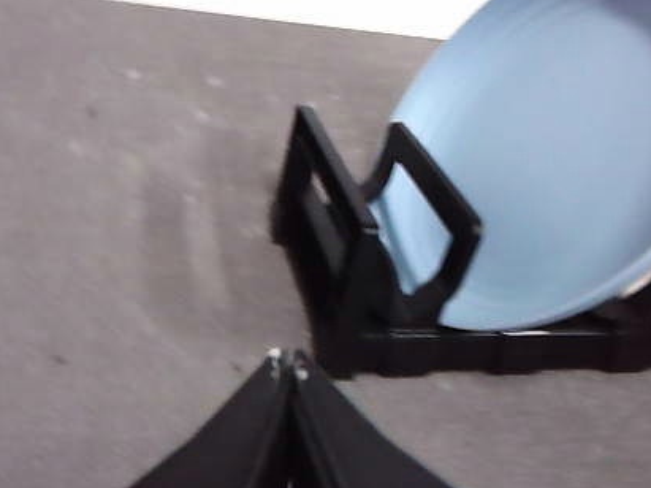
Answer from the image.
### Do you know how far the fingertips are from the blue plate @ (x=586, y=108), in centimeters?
27.3 cm away.

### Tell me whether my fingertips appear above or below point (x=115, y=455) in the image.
In the image, the fingertips are above point (x=115, y=455).

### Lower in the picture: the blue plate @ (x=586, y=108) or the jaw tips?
The jaw tips are lower in the picture.

